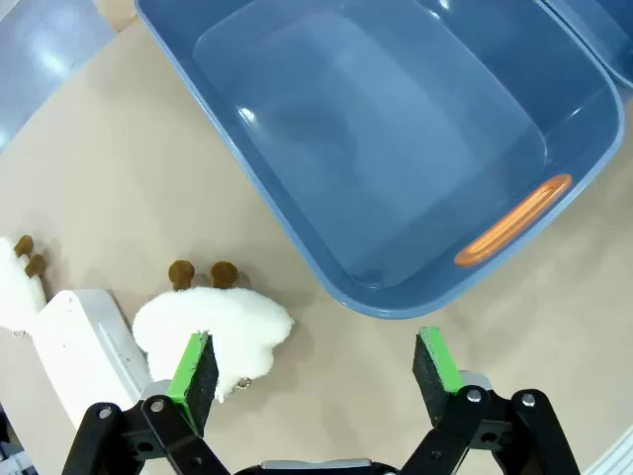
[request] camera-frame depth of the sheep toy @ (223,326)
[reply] Roughly 209 mm.
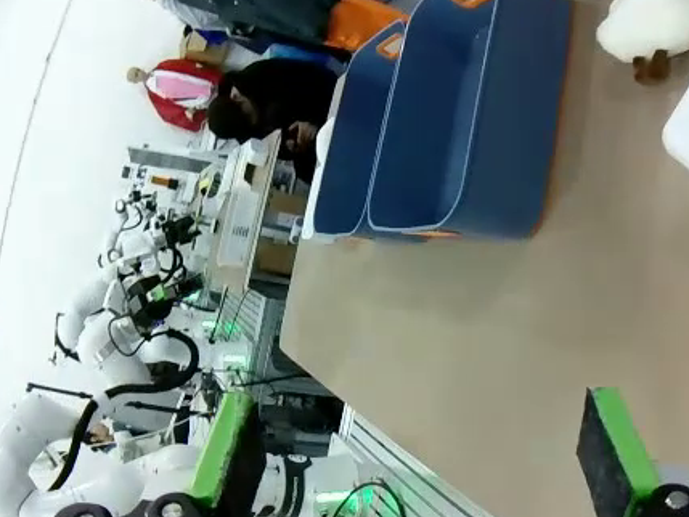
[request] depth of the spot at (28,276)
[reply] Roughly 4366 mm.
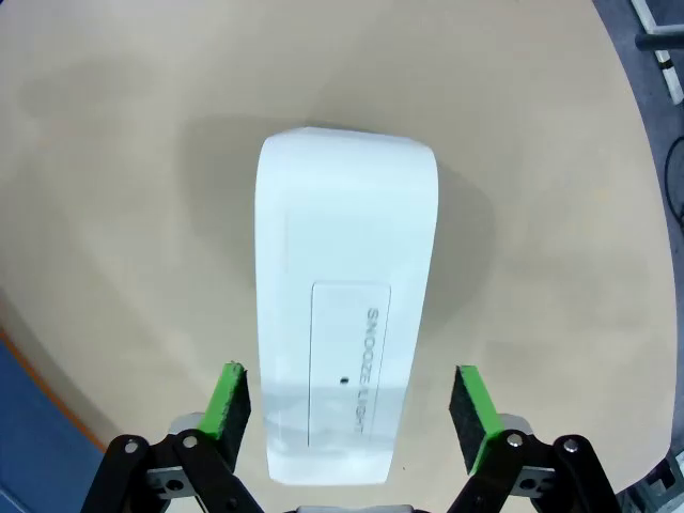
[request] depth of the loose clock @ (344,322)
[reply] Roughly 101 mm.
